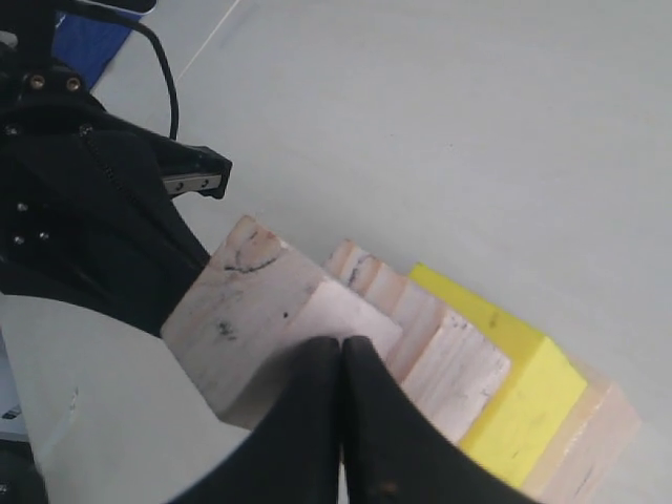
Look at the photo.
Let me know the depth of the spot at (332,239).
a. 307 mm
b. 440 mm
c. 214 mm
b
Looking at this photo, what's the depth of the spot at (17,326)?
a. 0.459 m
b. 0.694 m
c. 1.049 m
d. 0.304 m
b
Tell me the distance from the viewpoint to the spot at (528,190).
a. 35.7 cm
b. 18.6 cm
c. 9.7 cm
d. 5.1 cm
a
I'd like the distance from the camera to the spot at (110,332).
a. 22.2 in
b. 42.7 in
a
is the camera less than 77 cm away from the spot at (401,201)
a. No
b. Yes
b
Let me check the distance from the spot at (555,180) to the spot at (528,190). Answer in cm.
1.8 cm.
